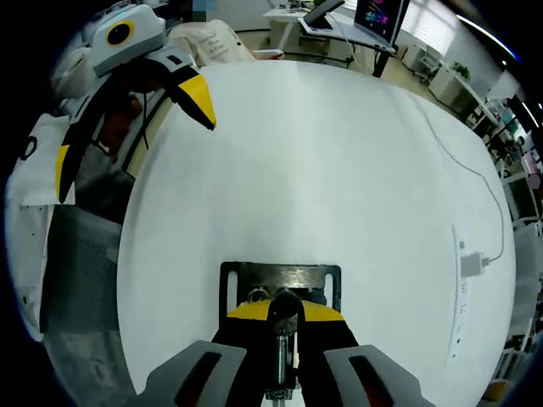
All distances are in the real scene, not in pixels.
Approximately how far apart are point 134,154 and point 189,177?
1473mm

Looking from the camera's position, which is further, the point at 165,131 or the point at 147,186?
the point at 165,131

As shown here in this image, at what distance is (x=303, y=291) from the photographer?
148 millimetres

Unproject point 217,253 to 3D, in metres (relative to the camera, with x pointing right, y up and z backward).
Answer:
(-0.073, -0.045, -0.198)

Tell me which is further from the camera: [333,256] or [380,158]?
[380,158]

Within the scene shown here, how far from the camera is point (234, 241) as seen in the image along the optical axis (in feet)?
0.667

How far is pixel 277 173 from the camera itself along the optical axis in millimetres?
233

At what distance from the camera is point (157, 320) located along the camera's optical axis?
0.164 metres

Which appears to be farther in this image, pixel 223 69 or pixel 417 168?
pixel 223 69

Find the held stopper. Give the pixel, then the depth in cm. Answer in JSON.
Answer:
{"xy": [284, 306], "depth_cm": 11.4}

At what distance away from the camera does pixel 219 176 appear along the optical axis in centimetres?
22.9

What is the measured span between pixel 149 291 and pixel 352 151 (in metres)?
0.356

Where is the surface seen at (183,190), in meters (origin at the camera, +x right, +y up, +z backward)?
(-0.133, 0.035, -0.221)

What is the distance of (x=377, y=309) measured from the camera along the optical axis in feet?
0.594

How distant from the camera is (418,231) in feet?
0.705

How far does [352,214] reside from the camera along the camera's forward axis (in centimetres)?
21.9

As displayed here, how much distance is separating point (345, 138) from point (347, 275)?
0.684ft

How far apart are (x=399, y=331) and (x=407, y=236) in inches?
5.38
